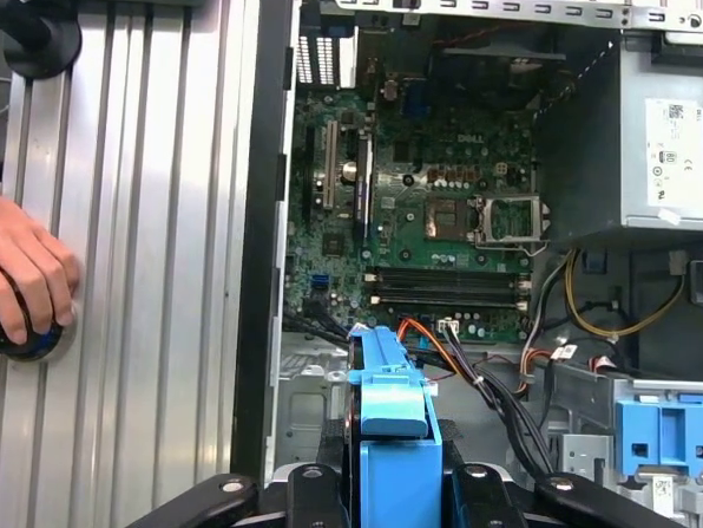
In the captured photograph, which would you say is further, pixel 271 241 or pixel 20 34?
pixel 20 34

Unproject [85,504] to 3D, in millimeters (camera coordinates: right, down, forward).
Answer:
(-259, 234, 454)

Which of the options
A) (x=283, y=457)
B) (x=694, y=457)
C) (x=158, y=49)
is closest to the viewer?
(x=694, y=457)

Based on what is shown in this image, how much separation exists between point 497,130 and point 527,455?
0.30 metres

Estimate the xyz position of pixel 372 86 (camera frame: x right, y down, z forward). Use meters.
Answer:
(0.020, -0.172, 0.452)

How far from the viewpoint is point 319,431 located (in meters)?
0.46

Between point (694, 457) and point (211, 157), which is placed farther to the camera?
point (211, 157)

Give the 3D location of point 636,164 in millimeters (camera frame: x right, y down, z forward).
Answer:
(201, -70, 326)

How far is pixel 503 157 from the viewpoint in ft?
1.53

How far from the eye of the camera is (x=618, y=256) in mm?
471

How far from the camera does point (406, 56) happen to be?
1.268 ft

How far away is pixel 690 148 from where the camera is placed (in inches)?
12.86

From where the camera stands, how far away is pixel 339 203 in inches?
18.16

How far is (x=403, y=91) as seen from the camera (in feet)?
1.49

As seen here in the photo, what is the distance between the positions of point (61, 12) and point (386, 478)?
58.0 cm

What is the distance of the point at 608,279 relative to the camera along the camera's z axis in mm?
470

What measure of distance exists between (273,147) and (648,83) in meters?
0.27

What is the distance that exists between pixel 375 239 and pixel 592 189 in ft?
0.64

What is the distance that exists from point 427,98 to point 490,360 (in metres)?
0.26

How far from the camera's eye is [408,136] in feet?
1.54

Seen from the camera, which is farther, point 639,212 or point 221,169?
point 221,169

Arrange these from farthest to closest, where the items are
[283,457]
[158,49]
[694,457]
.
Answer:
[158,49] > [283,457] > [694,457]

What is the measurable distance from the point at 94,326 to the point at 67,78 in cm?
26.3
